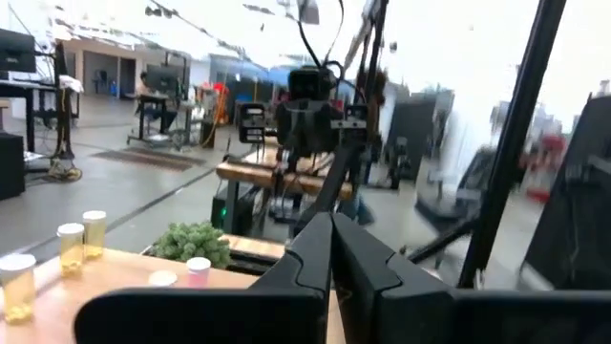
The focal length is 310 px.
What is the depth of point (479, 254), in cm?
66.9
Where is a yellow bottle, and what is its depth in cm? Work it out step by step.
Position in the image: (17, 264)
Endpoints: (18, 254), (18, 323)
Size in the image = 323 - 254 = 69 px
True size ~ 7.0 cm
Depth = focal length * true size / size in the image = 310 * 7.0 / 69 = 31.4 cm
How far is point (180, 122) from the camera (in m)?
5.431
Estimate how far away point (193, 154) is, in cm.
528.0
